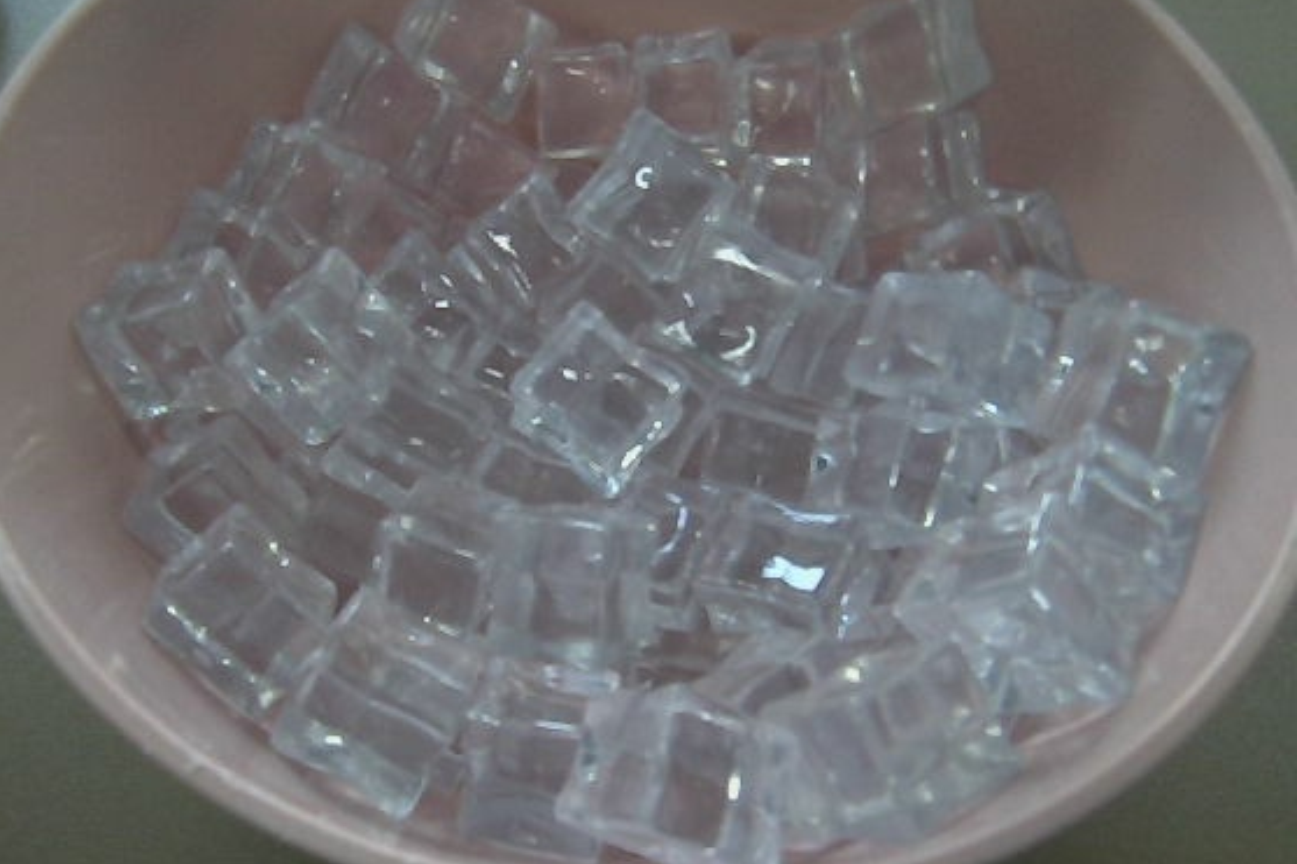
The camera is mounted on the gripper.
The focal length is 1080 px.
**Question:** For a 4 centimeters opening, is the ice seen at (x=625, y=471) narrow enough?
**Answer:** yes

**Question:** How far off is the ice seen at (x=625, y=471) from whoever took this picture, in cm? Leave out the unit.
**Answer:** 19.2

